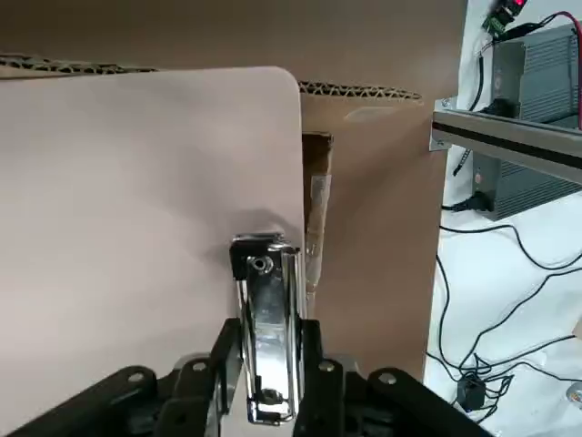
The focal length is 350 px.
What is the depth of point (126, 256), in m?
0.145
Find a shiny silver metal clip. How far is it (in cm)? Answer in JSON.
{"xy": [265, 263], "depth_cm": 13.5}
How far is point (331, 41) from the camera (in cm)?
44.0
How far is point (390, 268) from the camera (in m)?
0.617
